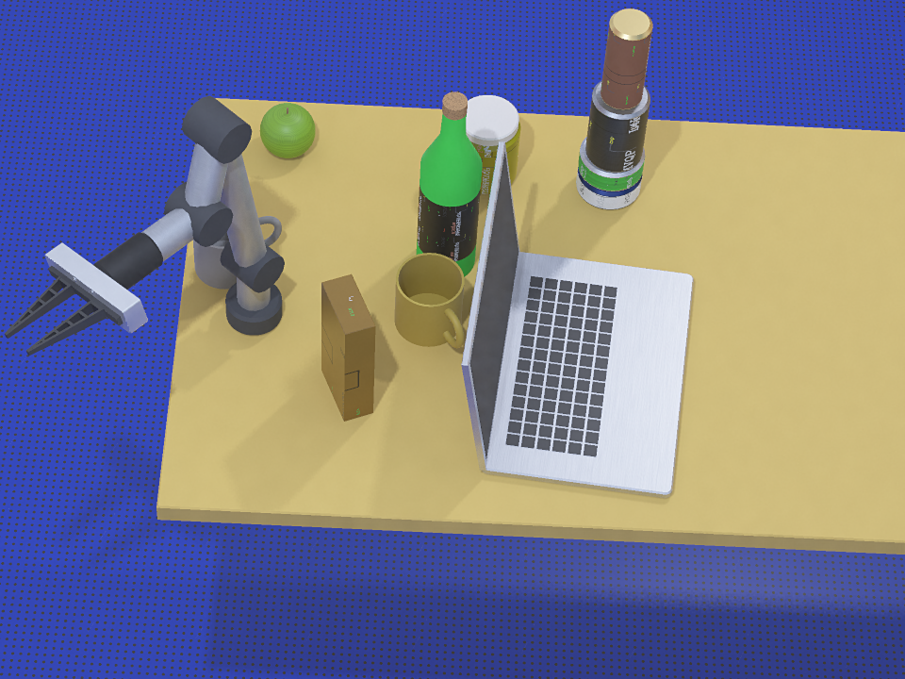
Query: If I drew a straight line from the bottle at 450,189 to the laptop at 573,363, how long would it be?
Result: 0.27 metres.
Query: Estimate the distance between the camera and the laptop at 573,363.
Result: 3.18 metres.
Query: Give me the direct distance from the can at 616,133 to the mug at 430,301.
Result: 0.32 metres.
Query: From where this photo was taken, how far away is the spot at 742,338?
Result: 3.23 metres.
Query: Compute the depth of the can at 616,133 in camera coordinates.
Result: 3.23 metres.
Query: depth check: the mug at 430,301 vs the spot at 2,26, which is farther
Result: The spot at 2,26.
Query: Please give distance of the spot at 2,26 from the spot at 525,32.
Result: 0.93 metres.
